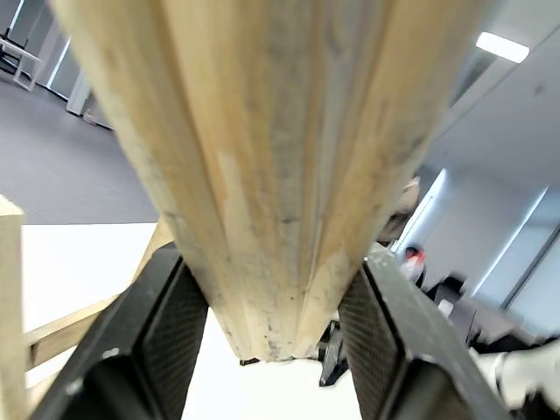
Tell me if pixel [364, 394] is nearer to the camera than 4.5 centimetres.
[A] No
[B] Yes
[A]
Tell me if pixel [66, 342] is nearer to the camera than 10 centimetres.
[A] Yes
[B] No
[B]
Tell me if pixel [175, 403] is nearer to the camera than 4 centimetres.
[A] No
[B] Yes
[A]
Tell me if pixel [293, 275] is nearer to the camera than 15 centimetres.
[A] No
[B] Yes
[B]
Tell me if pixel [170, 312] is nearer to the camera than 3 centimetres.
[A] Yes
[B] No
[B]
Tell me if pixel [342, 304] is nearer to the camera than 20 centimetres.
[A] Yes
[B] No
[A]
